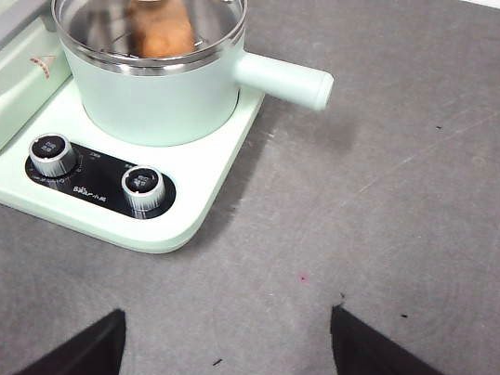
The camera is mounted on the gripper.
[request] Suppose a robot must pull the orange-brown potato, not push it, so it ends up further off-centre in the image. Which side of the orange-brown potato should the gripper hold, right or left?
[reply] Left.
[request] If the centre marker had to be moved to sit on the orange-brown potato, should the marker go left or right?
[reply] Left.
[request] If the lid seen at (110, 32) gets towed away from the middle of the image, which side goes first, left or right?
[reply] Left.
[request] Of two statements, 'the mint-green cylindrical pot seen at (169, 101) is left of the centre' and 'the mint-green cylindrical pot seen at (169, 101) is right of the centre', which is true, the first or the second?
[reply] The first.
